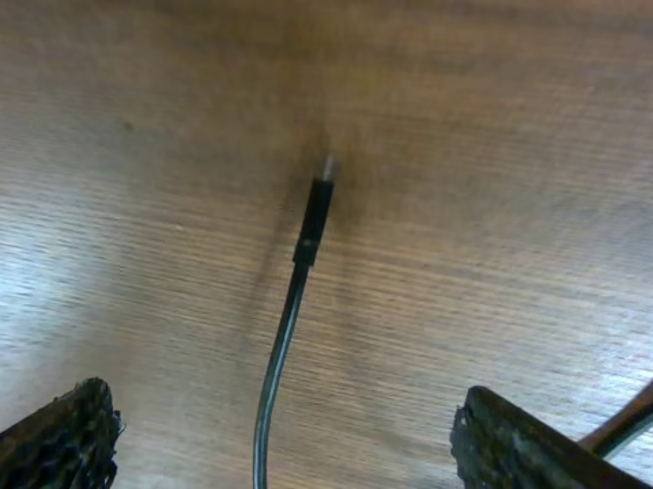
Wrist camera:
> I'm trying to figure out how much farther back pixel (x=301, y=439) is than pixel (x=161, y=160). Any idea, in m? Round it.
0.03
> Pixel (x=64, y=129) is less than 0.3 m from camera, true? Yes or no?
yes
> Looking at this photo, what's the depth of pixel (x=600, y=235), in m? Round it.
0.13
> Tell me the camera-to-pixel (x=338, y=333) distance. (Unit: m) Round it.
0.15
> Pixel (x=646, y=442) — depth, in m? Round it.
0.15
